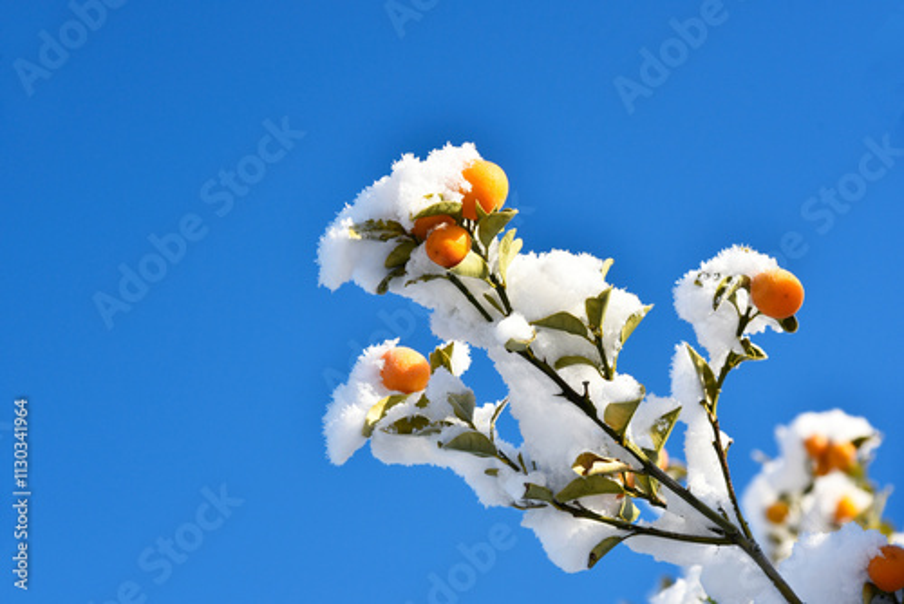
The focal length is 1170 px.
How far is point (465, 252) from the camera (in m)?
0.565
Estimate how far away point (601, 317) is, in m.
0.573
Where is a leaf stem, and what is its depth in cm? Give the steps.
Location: (639, 527)
Edges: (552, 505), (729, 545)
Size in pixels = sqrt((729 - 552)^2 + (545 - 505)^2) = 181 px
Actual size ≈ 9.0 cm
Depth = focal length * actual size / size in pixels = 1170 * 9.0 / 181 = 58.2 cm
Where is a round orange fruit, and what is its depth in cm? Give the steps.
Location: (483, 188)
Edges: (474, 219), (490, 161)
Size in pixels = sqrt((490 - 474)^2 + (219 - 161)^2) = 60 px
Actual size ≈ 3.0 cm
Depth = focal length * actual size / size in pixels = 1170 * 3.0 / 60 = 58.5 cm
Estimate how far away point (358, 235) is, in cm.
58.2
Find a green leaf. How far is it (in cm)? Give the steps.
Location: (590, 487)
Edges: (555, 496), (621, 485)
Size in pixels = sqrt((621 - 555)^2 + (496 - 485)^2) = 67 px
Actual size ≈ 3.2 cm
Depth = focal length * actual size / size in pixels = 1170 * 3.2 / 67 = 55.9 cm
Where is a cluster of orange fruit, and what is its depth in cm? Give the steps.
Location: (447, 228)
Edges: (429, 257), (498, 167)
Size in pixels = sqrt((498 - 429)^2 + (257 - 167)^2) = 113 px
Actual size ≈ 5.6 cm
Depth = focal length * actual size / size in pixels = 1170 * 5.6 / 113 = 58.0 cm
